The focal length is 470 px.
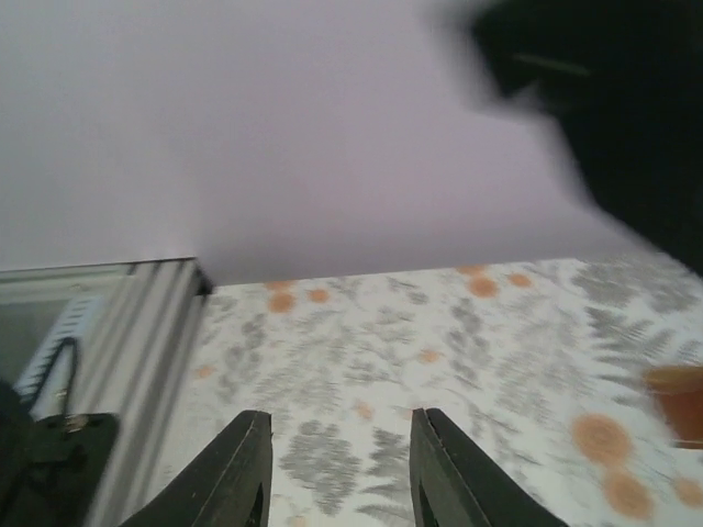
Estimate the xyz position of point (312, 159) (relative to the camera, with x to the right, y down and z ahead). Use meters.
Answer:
(-0.039, -0.103, 0.471)

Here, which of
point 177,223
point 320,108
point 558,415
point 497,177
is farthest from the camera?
point 177,223

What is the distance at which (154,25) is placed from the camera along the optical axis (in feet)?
1.29

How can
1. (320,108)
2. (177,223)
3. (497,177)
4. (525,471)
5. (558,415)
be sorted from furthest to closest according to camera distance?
(177,223) → (497,177) → (320,108) → (558,415) → (525,471)

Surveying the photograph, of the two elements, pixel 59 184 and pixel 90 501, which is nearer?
pixel 90 501

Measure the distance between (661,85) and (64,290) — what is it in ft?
1.95

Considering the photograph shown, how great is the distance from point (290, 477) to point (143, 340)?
0.21 meters

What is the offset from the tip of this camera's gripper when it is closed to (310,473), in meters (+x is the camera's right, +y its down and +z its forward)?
(-0.029, 0.119, 0.247)

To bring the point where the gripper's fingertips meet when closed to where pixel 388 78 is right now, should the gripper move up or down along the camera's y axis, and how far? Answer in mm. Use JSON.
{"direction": "up", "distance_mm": 200}

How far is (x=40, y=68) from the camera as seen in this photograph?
1.356ft

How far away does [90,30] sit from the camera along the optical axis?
39.4cm

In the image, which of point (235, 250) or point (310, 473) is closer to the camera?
point (310, 473)

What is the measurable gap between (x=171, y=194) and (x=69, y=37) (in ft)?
0.54

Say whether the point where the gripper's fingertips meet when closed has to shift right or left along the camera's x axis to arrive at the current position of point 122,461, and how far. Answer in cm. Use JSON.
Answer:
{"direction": "left", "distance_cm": 17.9}

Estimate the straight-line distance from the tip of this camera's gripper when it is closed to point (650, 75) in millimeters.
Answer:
79

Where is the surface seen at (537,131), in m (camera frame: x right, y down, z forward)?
(0.177, -0.126, 0.454)

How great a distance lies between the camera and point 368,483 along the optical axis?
33.3 cm

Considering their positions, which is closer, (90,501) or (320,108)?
(90,501)

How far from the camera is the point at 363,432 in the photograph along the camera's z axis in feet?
1.20

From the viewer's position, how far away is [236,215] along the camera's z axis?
1.688ft

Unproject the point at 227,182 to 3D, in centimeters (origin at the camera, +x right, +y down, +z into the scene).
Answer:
(-12.9, -8.4, 48.8)

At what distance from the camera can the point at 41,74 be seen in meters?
0.42

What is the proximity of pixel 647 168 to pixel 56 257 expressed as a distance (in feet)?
2.04

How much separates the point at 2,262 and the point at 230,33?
40.7 cm

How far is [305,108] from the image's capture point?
0.44 m

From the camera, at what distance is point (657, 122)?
0.214ft

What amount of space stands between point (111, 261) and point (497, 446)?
0.47 meters
